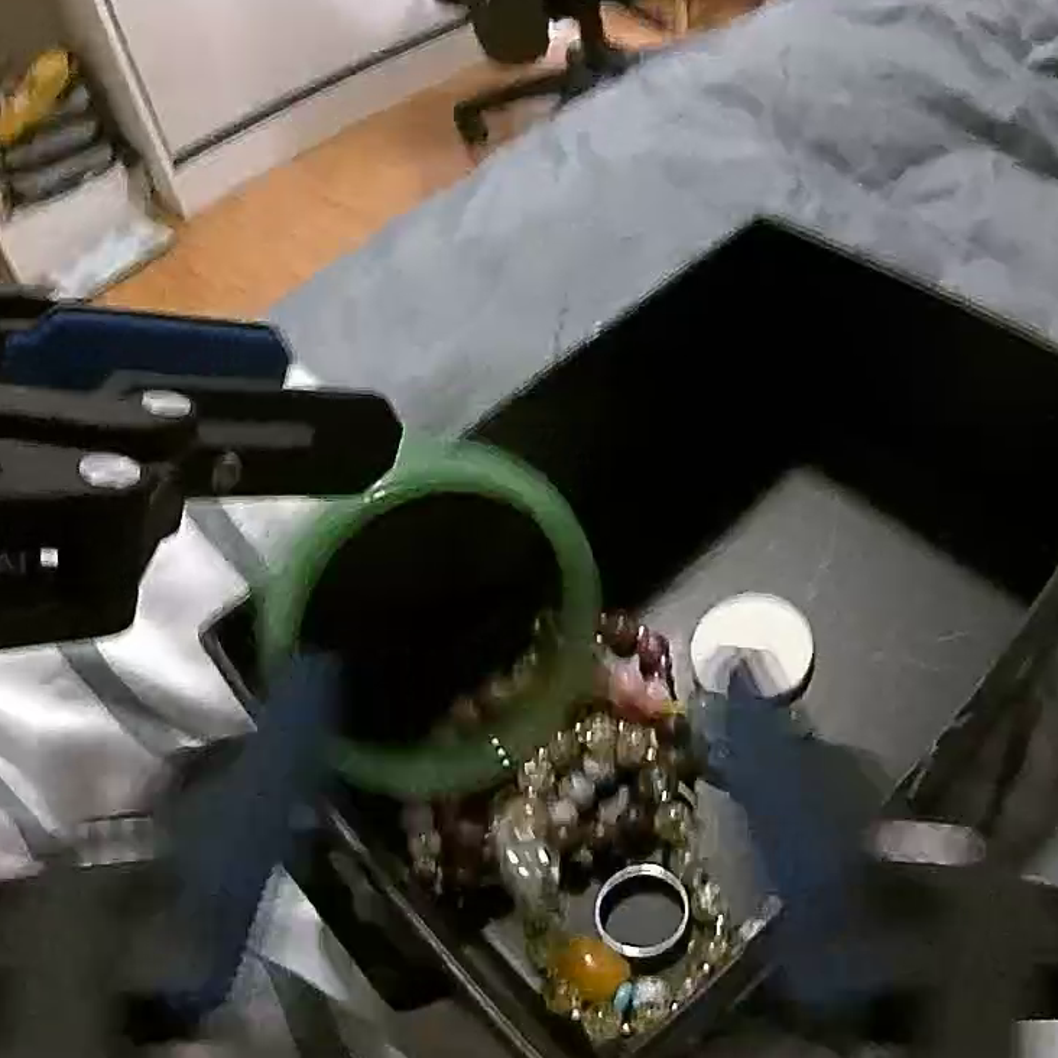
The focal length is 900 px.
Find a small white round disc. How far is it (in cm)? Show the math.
Position in the image: (752, 632)
Edges: (692, 636), (814, 651)
Size in pixels = √((814 − 692)² + (651 − 636)²) = 123 px
Real size ≈ 3.0 cm
Distance from the camera = focal length × real size ÷ size in pixels = 900 × 3.0 ÷ 123 = 22.0 cm
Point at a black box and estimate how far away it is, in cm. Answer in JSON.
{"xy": [800, 424], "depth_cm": 24.7}
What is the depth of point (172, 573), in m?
0.221
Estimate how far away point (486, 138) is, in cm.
175.5
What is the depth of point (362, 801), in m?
0.197
